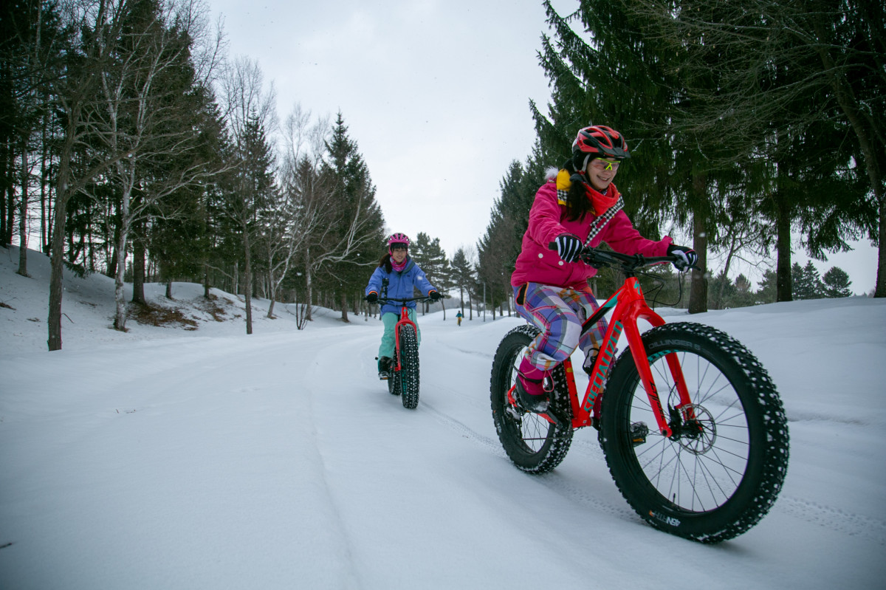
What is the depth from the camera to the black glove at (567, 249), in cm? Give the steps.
Edge pixels: (568, 233), (568, 262)
Real size across the line of sight ≈ 14.1 cm
Size in the image = 262 - 233 = 29 px
Focal length ≈ 380 px
Depth = focal length · real size / size in the image = 380 · 14.1 / 29 = 184.8 cm
